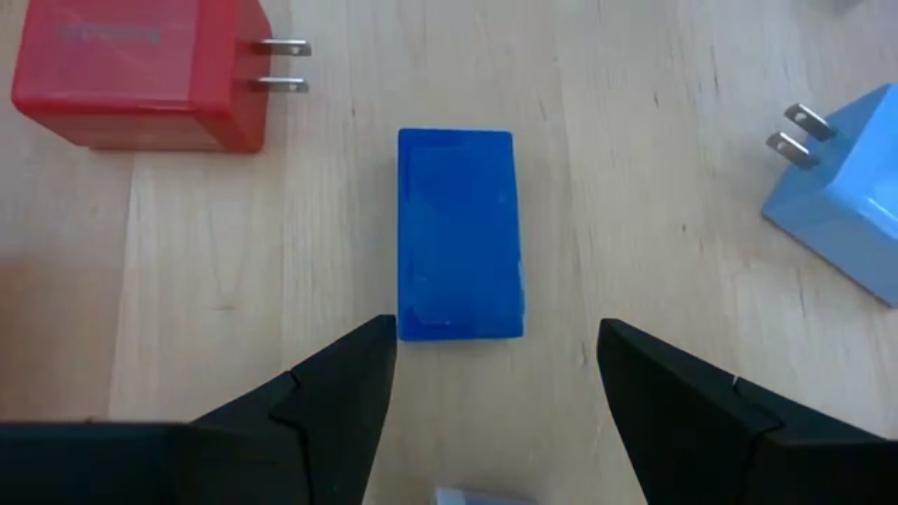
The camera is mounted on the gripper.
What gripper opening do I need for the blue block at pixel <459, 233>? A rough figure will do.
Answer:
Just about 34 mm.
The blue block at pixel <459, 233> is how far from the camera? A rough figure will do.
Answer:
Its depth is about 128 mm.
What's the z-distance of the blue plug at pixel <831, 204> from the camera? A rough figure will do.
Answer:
Roughly 132 mm from the viewpoint.
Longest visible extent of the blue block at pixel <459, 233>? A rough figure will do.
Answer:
It's 61 mm long.
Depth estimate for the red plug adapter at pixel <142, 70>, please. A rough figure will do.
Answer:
121 mm or so.
